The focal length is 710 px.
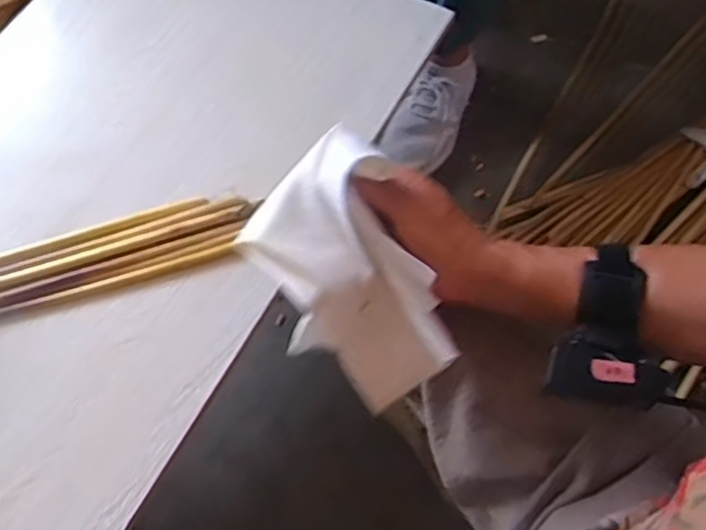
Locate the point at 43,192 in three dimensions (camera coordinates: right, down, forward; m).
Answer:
(-0.333, -0.078, 0.769)

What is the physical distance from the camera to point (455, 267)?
0.451 m

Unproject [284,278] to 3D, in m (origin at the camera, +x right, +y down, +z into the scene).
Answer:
(-0.046, 0.009, 0.474)

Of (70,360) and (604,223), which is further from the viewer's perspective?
(604,223)

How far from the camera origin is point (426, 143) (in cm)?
100.3

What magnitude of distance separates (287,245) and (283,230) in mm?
11

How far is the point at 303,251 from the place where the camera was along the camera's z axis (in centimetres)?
47.1

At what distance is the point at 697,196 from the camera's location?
3.101ft

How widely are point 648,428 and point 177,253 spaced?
1.409ft

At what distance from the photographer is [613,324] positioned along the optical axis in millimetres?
435

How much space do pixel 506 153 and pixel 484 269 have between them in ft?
2.825

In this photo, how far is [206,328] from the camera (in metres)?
0.645

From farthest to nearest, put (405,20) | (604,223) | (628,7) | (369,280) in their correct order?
1. (628,7)
2. (604,223)
3. (405,20)
4. (369,280)

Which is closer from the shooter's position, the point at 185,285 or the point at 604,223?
the point at 185,285

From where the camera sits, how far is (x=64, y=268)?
666 millimetres

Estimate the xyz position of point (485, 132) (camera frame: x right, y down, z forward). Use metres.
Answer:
(0.231, -0.229, 1.239)

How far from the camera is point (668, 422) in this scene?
1.590 ft

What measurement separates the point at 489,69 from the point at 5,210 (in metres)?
0.749

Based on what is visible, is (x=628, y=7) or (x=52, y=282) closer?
(x=52, y=282)

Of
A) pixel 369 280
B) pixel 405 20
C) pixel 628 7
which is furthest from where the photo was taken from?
pixel 628 7

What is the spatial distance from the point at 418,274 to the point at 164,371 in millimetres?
282

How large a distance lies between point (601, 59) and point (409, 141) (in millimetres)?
355

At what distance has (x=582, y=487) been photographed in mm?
489
